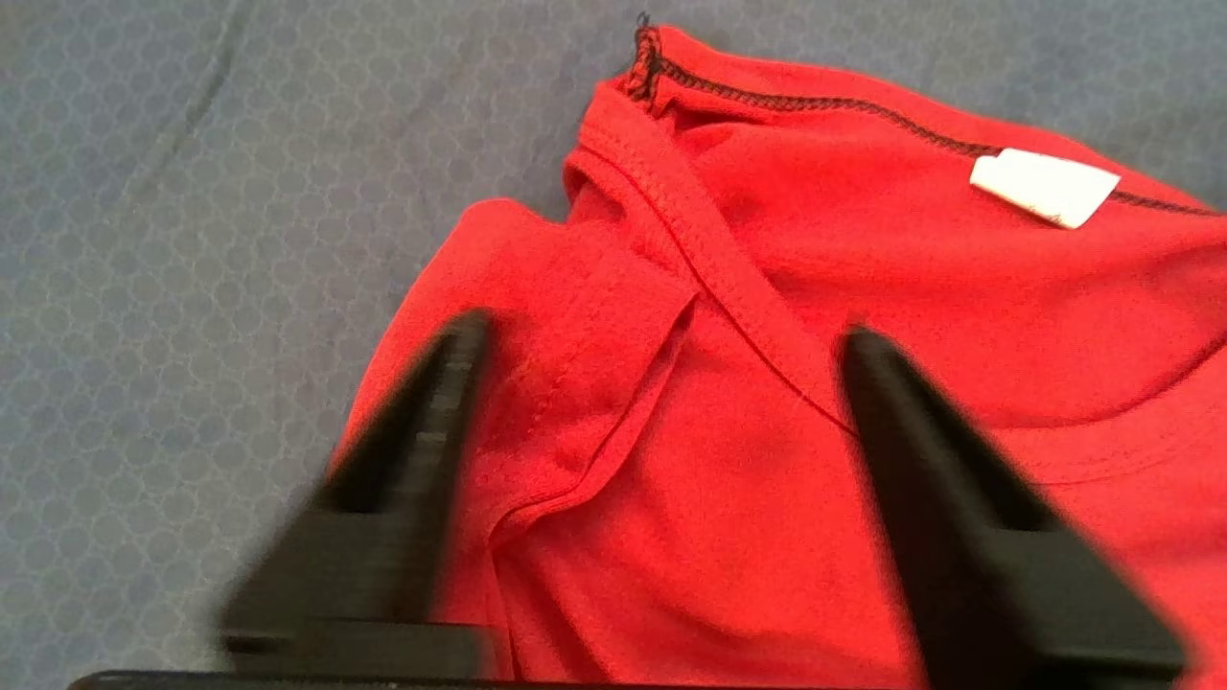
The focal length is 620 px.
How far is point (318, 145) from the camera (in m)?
0.16
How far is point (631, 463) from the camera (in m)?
0.14
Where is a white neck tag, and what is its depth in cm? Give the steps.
Pixel: (1043, 185)
Opposite edges: (975, 162), (1101, 204)
Size in the image = √((1101 − 975)² + (204 − 162)²) = 133 px
True size ≈ 3.2 cm
Distance from the camera = focal length × true size ÷ size in the image = 620 × 3.2 ÷ 133 = 14.9 cm
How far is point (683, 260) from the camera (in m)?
0.14
